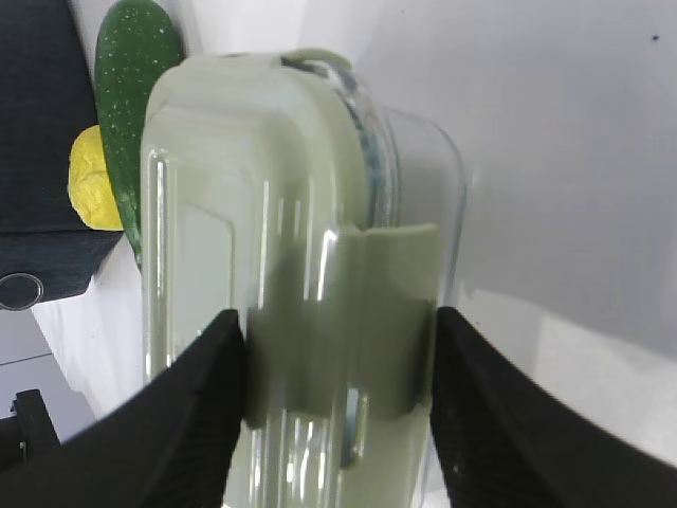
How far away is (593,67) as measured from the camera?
11.0cm

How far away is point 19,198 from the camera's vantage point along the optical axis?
320mm

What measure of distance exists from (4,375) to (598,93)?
1.737 meters

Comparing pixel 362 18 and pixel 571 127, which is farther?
pixel 362 18

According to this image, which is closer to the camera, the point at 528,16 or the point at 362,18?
the point at 528,16

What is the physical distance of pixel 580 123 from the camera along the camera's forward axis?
11.4cm

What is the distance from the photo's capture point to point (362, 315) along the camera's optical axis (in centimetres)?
9.2

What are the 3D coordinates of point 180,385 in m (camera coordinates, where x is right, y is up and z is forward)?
(-0.026, -0.024, 0.085)

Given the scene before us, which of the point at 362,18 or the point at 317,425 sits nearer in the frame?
the point at 317,425

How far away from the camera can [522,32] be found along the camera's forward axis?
12.2 centimetres

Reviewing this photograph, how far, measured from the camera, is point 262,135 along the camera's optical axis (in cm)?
9.6

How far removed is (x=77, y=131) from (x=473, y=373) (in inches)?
13.52

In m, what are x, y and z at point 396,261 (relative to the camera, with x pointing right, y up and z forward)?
(0.010, -0.005, 0.094)

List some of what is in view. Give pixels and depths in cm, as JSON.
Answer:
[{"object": "lunch box", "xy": [286, 286], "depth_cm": 9.5}]

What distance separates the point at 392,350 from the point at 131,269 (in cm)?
30.5

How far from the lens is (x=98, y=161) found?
0.268 m

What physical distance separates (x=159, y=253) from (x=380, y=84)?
8.2 cm

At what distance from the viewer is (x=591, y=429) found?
0.073 metres
